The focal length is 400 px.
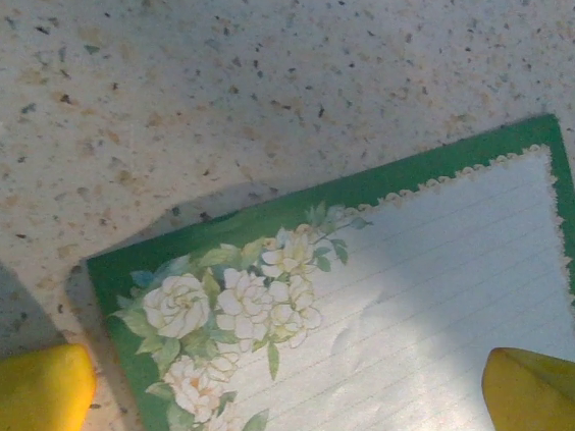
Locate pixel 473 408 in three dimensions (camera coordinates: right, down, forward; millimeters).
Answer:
(66, 69, 140)

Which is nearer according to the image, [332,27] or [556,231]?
[332,27]

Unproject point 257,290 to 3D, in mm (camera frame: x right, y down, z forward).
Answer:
(-8, 21, 109)

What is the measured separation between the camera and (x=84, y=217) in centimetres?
9.3

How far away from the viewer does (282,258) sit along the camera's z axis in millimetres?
112

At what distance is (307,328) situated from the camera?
115 mm

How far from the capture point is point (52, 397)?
7.9 cm

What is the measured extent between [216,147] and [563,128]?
0.138 metres

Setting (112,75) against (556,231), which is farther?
(556,231)

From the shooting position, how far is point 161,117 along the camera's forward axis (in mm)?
100

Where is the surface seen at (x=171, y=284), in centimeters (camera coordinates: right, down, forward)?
(-3.0, 1.8, 10.1)

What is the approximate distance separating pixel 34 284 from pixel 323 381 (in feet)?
0.269

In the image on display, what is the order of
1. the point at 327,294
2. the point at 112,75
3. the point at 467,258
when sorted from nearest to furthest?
the point at 112,75, the point at 327,294, the point at 467,258

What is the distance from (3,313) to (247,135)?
0.236 ft

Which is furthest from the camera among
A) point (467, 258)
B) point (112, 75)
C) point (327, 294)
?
point (467, 258)

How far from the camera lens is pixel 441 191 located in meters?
0.134

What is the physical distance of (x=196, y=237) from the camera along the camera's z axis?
0.338 feet

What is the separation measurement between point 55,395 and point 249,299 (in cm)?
4.9

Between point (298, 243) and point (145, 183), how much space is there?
44mm

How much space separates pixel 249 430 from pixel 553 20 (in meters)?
0.181

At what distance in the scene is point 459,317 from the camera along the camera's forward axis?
137mm

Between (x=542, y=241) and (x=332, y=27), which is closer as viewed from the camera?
(x=332, y=27)

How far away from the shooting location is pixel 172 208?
101mm
